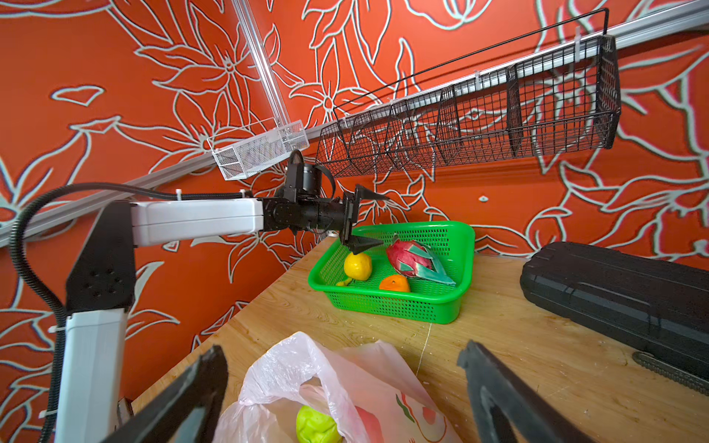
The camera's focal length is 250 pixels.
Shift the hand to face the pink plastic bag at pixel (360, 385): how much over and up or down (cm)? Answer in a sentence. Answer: Centering the claw on the pink plastic bag at pixel (360, 385) means moving it 1.8 cm to the right and 19.5 cm down.
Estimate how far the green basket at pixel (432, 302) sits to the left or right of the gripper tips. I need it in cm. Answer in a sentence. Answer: In the left-right direction, the green basket at pixel (432, 302) is displaced from the claw by 15.5 cm to the right.
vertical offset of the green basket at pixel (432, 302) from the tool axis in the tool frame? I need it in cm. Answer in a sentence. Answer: The TCP, moving up or down in the end effector's frame to center on the green basket at pixel (432, 302), needs to go 23.8 cm down.
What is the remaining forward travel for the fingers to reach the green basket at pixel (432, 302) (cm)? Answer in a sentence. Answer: The along-axis distance from the fingertips to the green basket at pixel (432, 302) works out to 26.2 cm.
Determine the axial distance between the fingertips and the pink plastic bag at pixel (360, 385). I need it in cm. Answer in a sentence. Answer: Along where the gripper points, the separation between its tips and the pink plastic bag at pixel (360, 385) is 10.5 cm.
